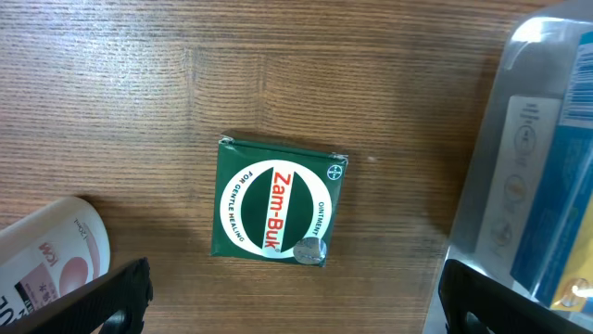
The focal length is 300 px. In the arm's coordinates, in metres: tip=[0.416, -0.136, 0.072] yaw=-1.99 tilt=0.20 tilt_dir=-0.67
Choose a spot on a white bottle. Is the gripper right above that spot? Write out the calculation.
White bottle: at (54, 244)
Where the gripper would land: (289, 205)
Offset right in the image: about -0.106 m
Offset up in the image: about -0.012 m
Image right, in the arm's axes = (cos(yaw), sin(yaw)) = (cos(-1.99), sin(-1.99)) = (-0.407, -0.913)
Image up, in the arm's axes = (-sin(yaw), cos(yaw)) = (0.913, -0.407)
Move = offset right * image right + offset up * image up = -0.106 * (-0.407, -0.913) + (-0.012) * (0.913, -0.407) = (0.032, 0.102) m
Target = tip + move = (0.416, -0.136) + (0.032, 0.102) = (0.448, -0.034) m
Length of the move = sqrt(0.032^2 + 0.102^2) = 0.107 m
Lined up (within 0.02 m)? 0.107 >= 0.02, so no
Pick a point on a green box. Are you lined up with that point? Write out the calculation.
Green box: at (279, 181)
Where the gripper would land: (289, 205)
Offset right in the image: about -0.005 m
Offset up in the image: about 0.013 m
Image right, in the arm's axes = (cos(yaw), sin(yaw)) = (cos(-1.99), sin(-1.99)) = (-0.407, -0.913)
Image up, in the arm's axes = (-sin(yaw), cos(yaw)) = (0.913, -0.407)
Move = offset right * image right + offset up * image up = -0.005 * (-0.407, -0.913) + 0.013 * (0.913, -0.407) = (0.014, -0.001) m
Target = tip + move = (0.416, -0.136) + (0.014, -0.001) = (0.430, -0.137) m
Length of the move = sqrt(0.014^2 + (-0.001)^2) = 0.014 m
Lined up (within 0.02 m)? 0.014 < 0.02, so yes
